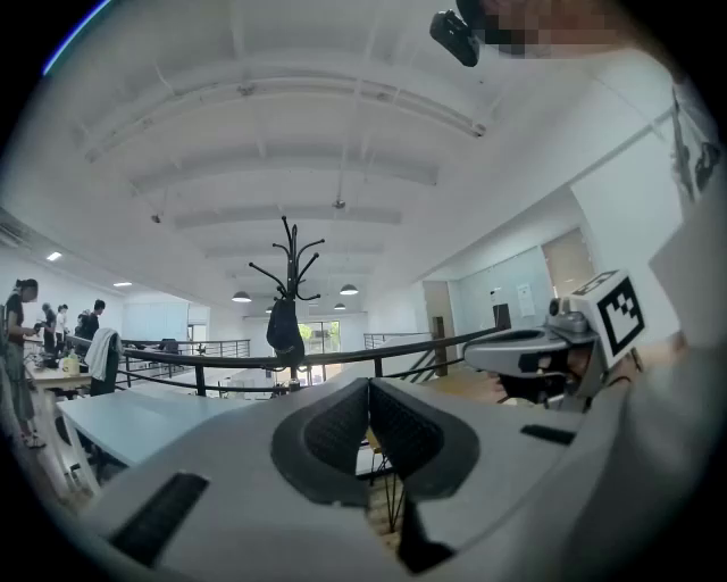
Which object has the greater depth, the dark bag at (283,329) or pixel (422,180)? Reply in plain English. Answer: Looking at the dark bag at (283,329) and pixel (422,180), the one further back is pixel (422,180).
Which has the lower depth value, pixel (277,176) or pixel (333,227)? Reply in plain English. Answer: Of pixel (277,176) and pixel (333,227), the one in front from the camera's view is pixel (277,176).
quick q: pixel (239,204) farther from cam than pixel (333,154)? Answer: Yes.
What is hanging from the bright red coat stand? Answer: The stand is black; a dark bag-like item hangs there.
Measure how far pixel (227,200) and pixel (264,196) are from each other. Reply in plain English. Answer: The distance separating pixel (227,200) and pixel (264,196) is roughly 0.63 m.
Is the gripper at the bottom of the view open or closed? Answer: The gripper looks closed or nearly so, with its dark pads meeting at the far end.
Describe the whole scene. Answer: This is a wide fisheye view of a bright, white-walled indoor space with a high ceiling and dark railings. A black coat stand rises in the middle, a few people stand by a table on the left, and a device with a black-and-white marker is on the right. Gripper jaws with dark pads fill the bottom of the view.
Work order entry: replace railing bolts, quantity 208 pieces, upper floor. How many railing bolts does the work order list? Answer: The work order lists 208 pieces.
